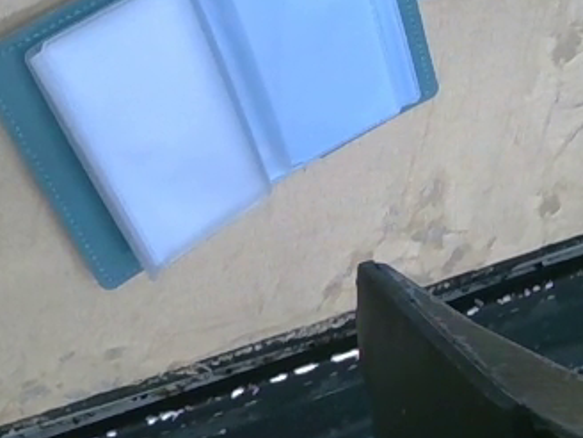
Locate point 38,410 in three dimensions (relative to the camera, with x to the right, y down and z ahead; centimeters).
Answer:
(-10.6, 7.9, 31.5)

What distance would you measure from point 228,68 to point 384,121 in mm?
75

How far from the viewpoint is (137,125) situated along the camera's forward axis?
0.255 m

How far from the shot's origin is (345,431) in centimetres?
39.6

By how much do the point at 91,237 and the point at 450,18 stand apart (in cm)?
17.0

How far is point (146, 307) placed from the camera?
315mm

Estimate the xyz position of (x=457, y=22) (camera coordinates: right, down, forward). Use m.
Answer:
(0.068, -0.082, 0.320)

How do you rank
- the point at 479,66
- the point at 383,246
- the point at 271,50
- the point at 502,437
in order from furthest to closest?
the point at 383,246 → the point at 479,66 → the point at 271,50 → the point at 502,437

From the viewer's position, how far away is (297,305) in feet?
1.152

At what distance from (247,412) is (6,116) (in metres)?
0.184

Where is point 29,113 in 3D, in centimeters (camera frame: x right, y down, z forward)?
(-8.9, -3.6, 24.8)

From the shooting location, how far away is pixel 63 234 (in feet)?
0.930

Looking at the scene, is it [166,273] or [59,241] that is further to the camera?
[166,273]

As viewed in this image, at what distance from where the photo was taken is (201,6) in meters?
0.259

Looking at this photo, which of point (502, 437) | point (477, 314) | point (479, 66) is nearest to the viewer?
point (502, 437)

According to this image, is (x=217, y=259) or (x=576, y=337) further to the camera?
(x=576, y=337)

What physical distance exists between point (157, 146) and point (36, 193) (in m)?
0.050

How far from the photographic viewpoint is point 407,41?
30.0cm

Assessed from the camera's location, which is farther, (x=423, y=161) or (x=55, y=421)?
(x=423, y=161)

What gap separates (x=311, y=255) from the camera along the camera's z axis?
341mm

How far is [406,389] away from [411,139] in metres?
0.230

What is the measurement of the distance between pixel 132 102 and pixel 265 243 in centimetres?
9.9

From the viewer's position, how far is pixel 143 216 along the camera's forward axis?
262mm
